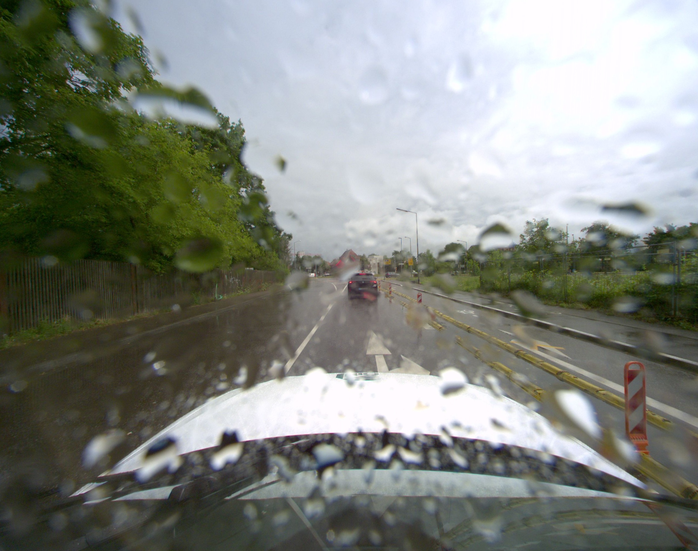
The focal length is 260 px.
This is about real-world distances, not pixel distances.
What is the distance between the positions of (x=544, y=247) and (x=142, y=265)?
24.6 m

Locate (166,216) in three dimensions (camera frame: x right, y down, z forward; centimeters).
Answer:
(-665, -201, 925)

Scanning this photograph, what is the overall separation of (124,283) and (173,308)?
2.45 m

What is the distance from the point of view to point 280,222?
52.0 m

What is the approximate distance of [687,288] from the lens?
6325mm

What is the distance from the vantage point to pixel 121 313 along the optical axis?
9.37 meters

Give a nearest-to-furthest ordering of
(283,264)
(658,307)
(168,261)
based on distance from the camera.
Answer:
1. (658,307)
2. (168,261)
3. (283,264)

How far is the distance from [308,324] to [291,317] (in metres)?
1.77

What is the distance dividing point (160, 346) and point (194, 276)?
4340mm

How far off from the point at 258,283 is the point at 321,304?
1619cm

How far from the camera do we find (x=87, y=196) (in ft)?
18.5

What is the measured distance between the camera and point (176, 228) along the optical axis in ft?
31.2

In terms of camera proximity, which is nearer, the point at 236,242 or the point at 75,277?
the point at 75,277

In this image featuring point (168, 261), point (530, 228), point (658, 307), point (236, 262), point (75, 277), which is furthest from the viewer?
point (236, 262)

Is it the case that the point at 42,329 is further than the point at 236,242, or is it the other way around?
the point at 236,242

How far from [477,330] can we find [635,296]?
516cm

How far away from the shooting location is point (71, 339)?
21.8ft

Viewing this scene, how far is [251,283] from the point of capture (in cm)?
2356

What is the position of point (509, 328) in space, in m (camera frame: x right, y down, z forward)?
(4.15, 1.45, 6.98)

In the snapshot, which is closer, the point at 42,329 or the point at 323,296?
the point at 42,329

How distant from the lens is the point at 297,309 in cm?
1128

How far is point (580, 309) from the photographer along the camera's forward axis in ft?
28.3

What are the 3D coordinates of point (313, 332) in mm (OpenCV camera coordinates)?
(-1068, 1499, 6820)
